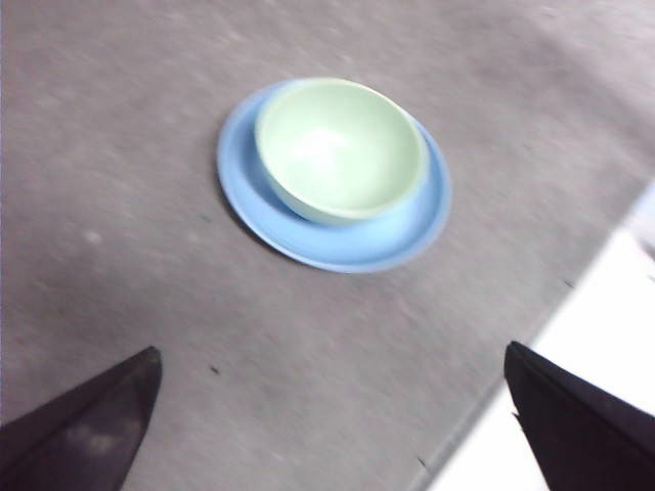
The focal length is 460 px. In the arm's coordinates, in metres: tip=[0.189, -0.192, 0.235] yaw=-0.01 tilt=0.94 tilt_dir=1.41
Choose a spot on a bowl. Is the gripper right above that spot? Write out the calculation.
Bowl: at (342, 150)
Spot straight below the gripper: (271, 468)
Error right in the image ≈ 0.044 m
Error up in the image ≈ 0.268 m
Image right, in the arm's axes = (cos(yaw), sin(yaw)) = (cos(-0.01), sin(-0.01)) = (1.000, -0.010)
Image up, in the arm's axes = (-sin(yaw), cos(yaw)) = (0.010, 1.000)
Move = error right · image right + error up · image up = 0.044 · (1.000, -0.010) + 0.268 · (0.010, 1.000) = (0.047, 0.268) m
Goal = tip + move = (0.189, -0.192) + (0.047, 0.268) = (0.236, 0.076) m
Distance to move = √(0.047² + 0.268²) = 0.272 m
Lined up (within 0.02 m)? 0.272 ≥ 0.02, so no
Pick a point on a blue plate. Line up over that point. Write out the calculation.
Blue plate: at (376, 244)
Spot straight below the gripper: (271, 468)
Error right in the image ≈ 0.073 m
Error up in the image ≈ 0.170 m
Image right, in the arm's axes = (cos(yaw), sin(yaw)) = (cos(-0.01), sin(-0.01)) = (1.000, -0.010)
Image up, in the arm's axes = (-sin(yaw), cos(yaw)) = (0.010, 1.000)
Move = error right · image right + error up · image up = 0.073 · (1.000, -0.010) + 0.170 · (0.010, 1.000) = (0.075, 0.169) m
Goal = tip + move = (0.189, -0.192) + (0.075, 0.169) = (0.264, -0.023) m
Distance to move = √(0.075² + 0.169²) = 0.185 m
Lined up already (within 0.02 m)? 0.185 ≥ 0.02, so no
